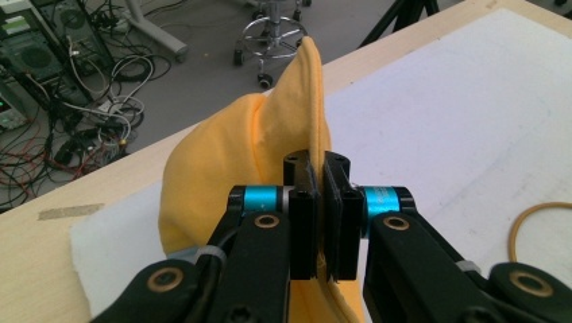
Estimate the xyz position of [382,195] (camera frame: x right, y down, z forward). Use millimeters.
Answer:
(28, 10, 84)

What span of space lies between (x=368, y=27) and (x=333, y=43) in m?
0.265

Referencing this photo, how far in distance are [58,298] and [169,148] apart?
190 millimetres

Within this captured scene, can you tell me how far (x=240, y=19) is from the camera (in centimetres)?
166.1

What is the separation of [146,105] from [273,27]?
2.168ft

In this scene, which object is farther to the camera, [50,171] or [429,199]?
[50,171]

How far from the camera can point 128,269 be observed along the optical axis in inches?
10.76

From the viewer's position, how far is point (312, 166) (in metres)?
0.105

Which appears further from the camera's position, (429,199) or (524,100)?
(524,100)

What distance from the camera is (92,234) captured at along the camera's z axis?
11.46 inches

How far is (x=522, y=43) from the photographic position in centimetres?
49.5

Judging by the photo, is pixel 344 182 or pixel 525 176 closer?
pixel 344 182

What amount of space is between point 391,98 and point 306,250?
37.5 centimetres

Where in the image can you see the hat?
[223,155]

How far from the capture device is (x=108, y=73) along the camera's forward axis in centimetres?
134.5

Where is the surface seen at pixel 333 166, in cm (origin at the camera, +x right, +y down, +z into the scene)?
(1.6, 0.2, 9.9)

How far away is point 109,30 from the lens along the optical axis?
5.020ft

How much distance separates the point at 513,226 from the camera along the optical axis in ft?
0.993
